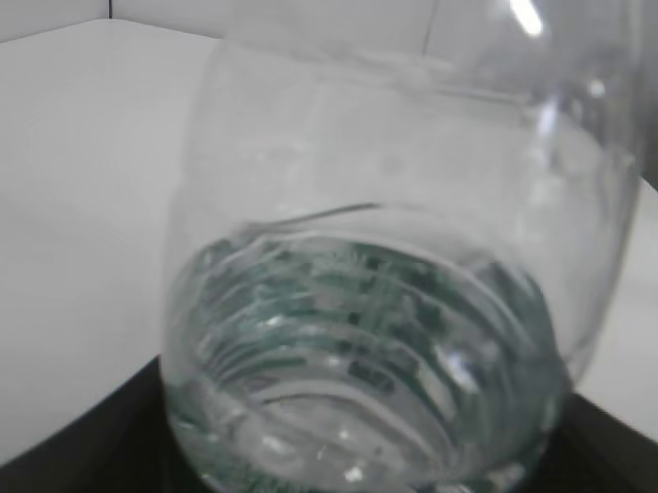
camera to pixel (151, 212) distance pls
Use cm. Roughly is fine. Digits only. 27
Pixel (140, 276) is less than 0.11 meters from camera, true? Nope.
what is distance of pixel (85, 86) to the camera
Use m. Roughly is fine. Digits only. 0.41
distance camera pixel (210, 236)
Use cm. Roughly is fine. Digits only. 26
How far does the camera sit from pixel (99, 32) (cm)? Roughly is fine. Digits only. 56
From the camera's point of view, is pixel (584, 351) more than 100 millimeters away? Yep.
